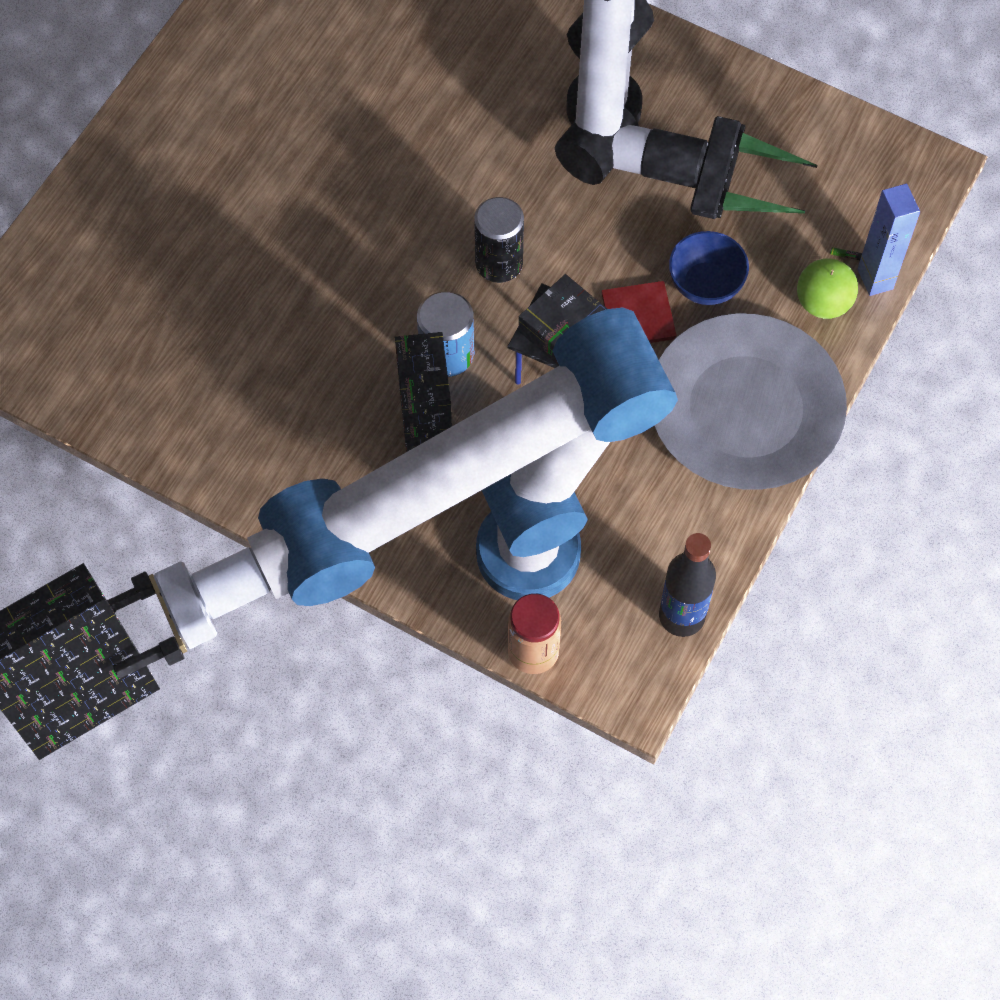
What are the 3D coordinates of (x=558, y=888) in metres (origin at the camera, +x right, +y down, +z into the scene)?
(0.090, 0.600, 3.185)

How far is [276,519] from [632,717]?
1.756 ft

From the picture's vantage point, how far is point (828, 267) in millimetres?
2764

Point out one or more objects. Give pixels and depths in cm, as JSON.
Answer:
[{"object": "jar", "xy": [534, 633], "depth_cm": 249.4}, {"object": "box", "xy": [888, 239], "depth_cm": 269.5}]

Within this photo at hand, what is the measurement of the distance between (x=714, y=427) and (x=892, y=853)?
860mm

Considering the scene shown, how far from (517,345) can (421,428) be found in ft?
0.557

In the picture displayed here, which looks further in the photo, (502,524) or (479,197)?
(479,197)

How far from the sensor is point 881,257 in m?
2.739

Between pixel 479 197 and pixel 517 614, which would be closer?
pixel 517 614

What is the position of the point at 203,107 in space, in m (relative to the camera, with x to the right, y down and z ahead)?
(-0.425, -0.563, 2.957)

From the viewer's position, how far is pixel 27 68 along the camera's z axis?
381.0cm

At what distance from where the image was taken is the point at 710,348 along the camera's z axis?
278.6 cm

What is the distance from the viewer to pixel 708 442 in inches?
107.68

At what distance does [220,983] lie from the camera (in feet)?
10.254

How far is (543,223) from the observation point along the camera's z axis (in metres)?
2.878

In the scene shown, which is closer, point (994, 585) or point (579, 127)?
point (579, 127)

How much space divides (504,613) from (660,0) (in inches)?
65.72

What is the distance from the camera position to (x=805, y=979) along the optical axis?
312.9cm
